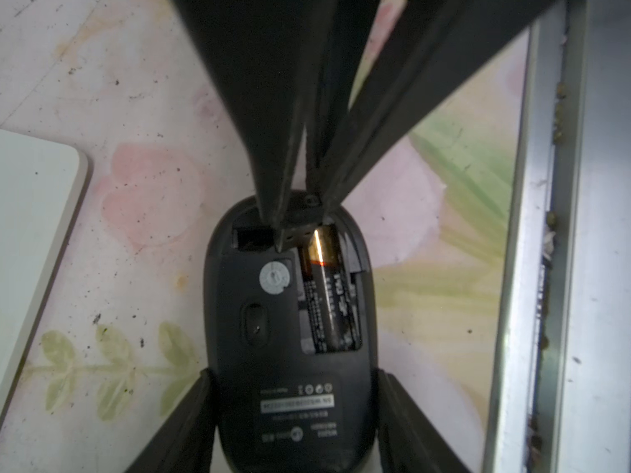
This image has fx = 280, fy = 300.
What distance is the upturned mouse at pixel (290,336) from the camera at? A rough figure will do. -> 0.09 m
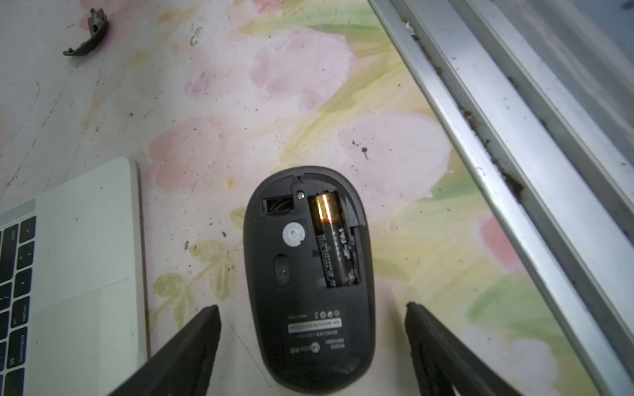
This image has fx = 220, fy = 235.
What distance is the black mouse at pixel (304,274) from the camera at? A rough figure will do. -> 0.10 m
